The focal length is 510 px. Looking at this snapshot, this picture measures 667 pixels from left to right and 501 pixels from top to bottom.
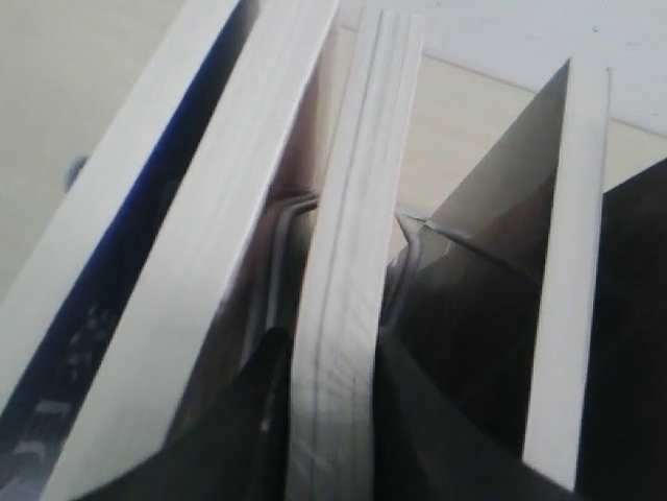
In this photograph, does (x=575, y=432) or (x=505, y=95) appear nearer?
(x=575, y=432)

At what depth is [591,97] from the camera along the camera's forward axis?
12.8 centimetres

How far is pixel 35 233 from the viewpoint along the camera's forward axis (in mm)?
323

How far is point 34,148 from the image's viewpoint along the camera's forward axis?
0.343 meters

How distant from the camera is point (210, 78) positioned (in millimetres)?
129

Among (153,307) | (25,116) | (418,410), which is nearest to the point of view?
(418,410)

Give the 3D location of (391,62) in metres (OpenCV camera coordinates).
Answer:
(0.014, -0.039, 0.122)

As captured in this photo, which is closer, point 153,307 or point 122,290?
point 153,307

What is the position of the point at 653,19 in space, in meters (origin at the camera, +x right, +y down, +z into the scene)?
(0.183, -0.118, 0.293)

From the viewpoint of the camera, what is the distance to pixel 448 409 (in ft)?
0.252

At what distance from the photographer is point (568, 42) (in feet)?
1.082

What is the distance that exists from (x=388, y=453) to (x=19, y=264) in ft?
1.032

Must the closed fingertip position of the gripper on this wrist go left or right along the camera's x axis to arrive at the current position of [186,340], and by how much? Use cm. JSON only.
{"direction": "left", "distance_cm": 2.8}

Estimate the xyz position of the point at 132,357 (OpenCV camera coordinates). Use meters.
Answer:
(-0.038, 0.024, 0.098)

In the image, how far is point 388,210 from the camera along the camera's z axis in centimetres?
10.7

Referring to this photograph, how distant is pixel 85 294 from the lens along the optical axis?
109mm

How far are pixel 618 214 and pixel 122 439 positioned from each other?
0.128 m

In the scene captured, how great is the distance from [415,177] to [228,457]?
0.974 feet

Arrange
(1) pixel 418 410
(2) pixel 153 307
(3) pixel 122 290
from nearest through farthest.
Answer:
(1) pixel 418 410
(2) pixel 153 307
(3) pixel 122 290

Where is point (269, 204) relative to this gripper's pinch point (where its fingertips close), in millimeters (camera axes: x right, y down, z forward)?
(-14, -38, 3)

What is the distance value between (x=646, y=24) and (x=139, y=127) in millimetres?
303

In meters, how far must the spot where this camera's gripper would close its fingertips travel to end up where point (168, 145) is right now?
0.064

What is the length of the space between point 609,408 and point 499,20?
27.5 centimetres

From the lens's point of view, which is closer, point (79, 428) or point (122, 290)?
point (79, 428)

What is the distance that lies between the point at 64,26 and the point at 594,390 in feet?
1.332

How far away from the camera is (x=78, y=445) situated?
92 millimetres

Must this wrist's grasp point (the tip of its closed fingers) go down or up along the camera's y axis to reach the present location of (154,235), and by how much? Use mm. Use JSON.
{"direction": "up", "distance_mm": 30}
